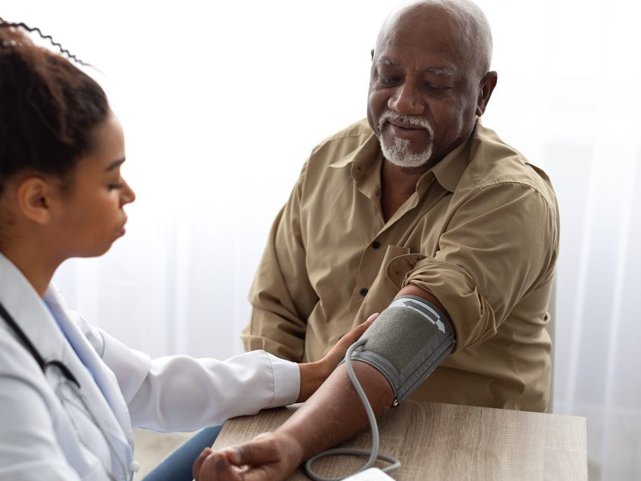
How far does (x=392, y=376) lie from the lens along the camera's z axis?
4.27ft

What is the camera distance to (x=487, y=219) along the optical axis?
4.93 feet

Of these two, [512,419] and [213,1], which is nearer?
[512,419]

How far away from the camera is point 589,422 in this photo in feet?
8.28

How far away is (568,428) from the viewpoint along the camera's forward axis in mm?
1312

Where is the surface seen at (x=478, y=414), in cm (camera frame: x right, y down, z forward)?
(24, 26, 135)

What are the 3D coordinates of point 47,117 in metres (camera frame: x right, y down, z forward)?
(-0.30, -0.13, 0.95)

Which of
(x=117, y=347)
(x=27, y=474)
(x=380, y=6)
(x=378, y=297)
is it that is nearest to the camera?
(x=27, y=474)

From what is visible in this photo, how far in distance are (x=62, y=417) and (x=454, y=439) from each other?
1.83 feet

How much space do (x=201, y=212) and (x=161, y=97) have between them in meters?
0.35

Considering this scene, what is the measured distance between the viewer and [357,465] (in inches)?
47.2

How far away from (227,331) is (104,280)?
0.41 metres

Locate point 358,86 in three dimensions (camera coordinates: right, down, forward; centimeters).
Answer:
(10, -40, 232)

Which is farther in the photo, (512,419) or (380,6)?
(380,6)

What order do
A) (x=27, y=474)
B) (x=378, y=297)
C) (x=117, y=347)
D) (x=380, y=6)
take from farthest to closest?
(x=380, y=6) > (x=378, y=297) > (x=117, y=347) > (x=27, y=474)

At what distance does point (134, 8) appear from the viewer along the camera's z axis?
2.36 m

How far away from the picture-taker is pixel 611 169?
2.28 meters

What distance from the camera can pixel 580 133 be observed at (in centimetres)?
227

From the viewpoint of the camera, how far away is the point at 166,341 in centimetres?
268

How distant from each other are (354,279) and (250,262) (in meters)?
0.89

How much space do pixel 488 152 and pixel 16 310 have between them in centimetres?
93

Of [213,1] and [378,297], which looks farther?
[213,1]

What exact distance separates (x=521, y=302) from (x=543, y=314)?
7 centimetres
